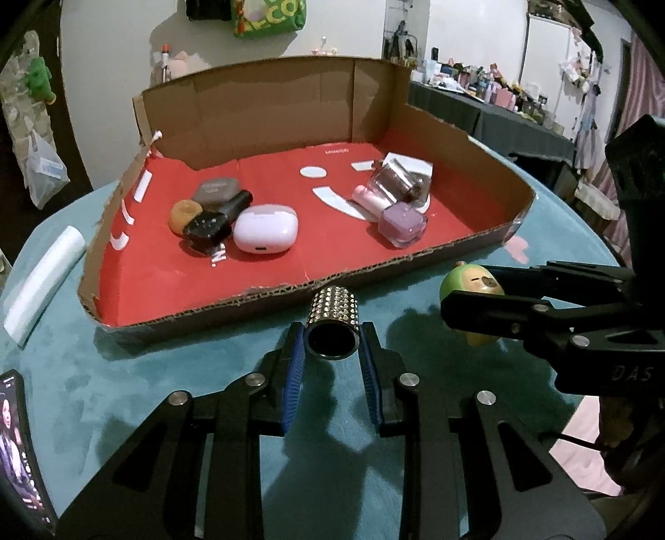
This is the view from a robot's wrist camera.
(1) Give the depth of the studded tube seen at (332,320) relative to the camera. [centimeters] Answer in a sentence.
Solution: The studded tube seen at (332,320) is at a depth of 11.1 centimeters.
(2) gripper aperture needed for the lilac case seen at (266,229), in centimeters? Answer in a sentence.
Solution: Edge to edge, the lilac case seen at (266,229) spans 5.2 centimeters.
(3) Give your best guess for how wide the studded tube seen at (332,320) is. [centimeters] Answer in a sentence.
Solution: The span of the studded tube seen at (332,320) from edge to edge is 2.4 centimeters.
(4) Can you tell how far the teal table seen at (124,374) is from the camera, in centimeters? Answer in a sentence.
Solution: The teal table seen at (124,374) lies at roughly 12.3 centimeters from the camera.
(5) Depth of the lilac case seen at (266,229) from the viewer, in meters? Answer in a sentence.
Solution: In this image, the depth of the lilac case seen at (266,229) is roughly 0.187 meters.
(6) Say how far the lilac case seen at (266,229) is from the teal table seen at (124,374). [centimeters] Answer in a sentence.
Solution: The teal table seen at (124,374) lies at a distance from the lilac case seen at (266,229) of about 15.4 centimeters.
